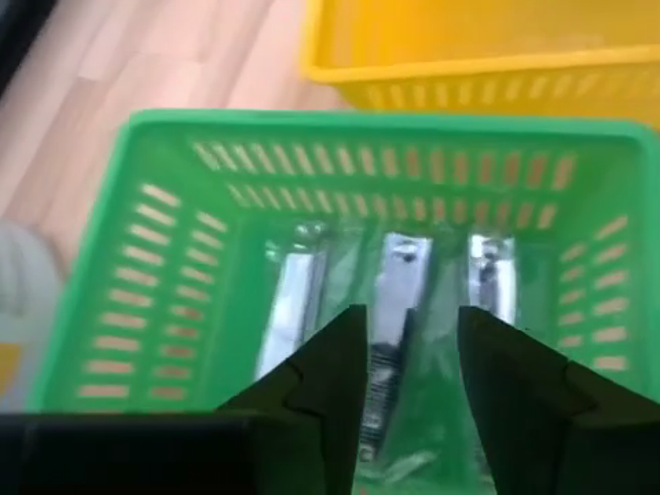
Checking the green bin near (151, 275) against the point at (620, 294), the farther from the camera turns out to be the green bin near (151, 275).
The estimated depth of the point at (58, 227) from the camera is 215mm.
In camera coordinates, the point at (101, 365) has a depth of 135mm.
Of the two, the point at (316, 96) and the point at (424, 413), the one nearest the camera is the point at (424, 413).
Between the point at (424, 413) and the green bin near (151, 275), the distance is 99mm.
